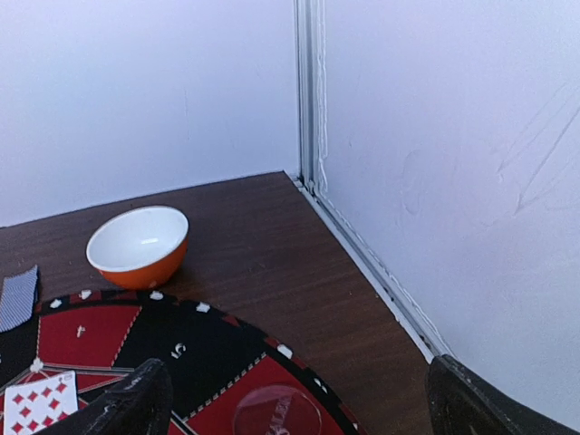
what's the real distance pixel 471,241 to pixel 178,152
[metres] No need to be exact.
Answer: 0.46
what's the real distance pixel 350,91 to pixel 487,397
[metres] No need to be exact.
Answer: 0.41
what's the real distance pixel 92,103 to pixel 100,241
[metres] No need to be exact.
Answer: 0.27
